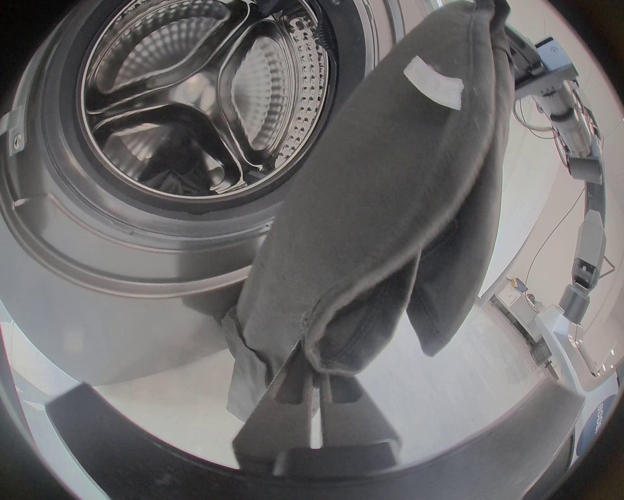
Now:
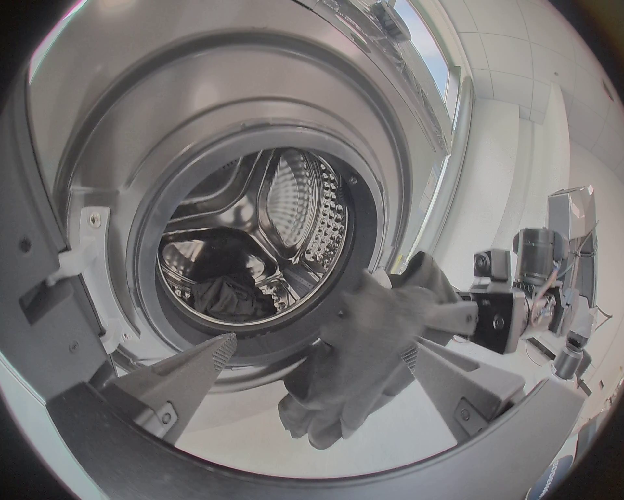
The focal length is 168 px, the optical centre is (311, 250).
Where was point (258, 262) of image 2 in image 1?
[217, 165]
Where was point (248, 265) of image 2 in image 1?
[204, 166]
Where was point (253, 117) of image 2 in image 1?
out of view
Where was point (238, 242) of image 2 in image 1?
[193, 131]
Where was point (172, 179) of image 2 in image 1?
moved
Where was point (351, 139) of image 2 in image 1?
out of view
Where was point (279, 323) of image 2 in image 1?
[228, 202]
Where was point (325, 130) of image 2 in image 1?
out of view
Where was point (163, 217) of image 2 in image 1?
moved
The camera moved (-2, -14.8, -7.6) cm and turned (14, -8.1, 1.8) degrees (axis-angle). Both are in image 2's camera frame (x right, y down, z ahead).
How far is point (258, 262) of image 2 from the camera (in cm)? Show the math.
Match in image 1: (217, 165)
Lens distortion: too large to triangulate
Depth by eye ≈ 49.8 cm
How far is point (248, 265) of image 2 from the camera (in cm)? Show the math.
Match in image 1: (204, 166)
Lens distortion: too large to triangulate
Depth by eye ≈ 48.1 cm
